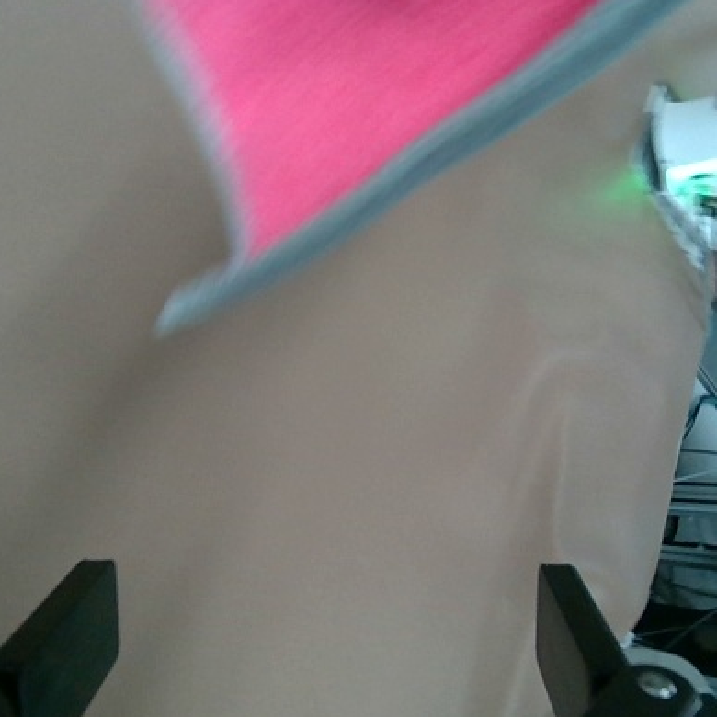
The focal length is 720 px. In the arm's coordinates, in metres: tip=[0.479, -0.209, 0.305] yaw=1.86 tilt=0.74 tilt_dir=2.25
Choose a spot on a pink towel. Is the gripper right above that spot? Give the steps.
Pink towel: pixel (359, 17)
Where the gripper would land: (0, 496)
Error right in the image ≈ 0.040 m
Error up in the image ≈ 0.175 m
Image right, in the arm's axes = (cos(yaw), sin(yaw)) = (cos(1.86), sin(1.86)) = (-0.285, 0.958)
Image up, in the arm's axes = (-sin(yaw), cos(yaw)) = (-0.958, -0.285)
Move = error right × image right + error up × image up = 0.040 × (-0.285, 0.958) + 0.175 × (-0.958, -0.285) = (-0.179, -0.012) m
New position = tip + move = (0.479, -0.209) + (-0.179, -0.012) = (0.300, -0.221) m
Length of the move = √((-0.179)² + (-0.012)²) = 0.179 m
Lined up (within 0.02 m)? 0.179 ≥ 0.02, so no
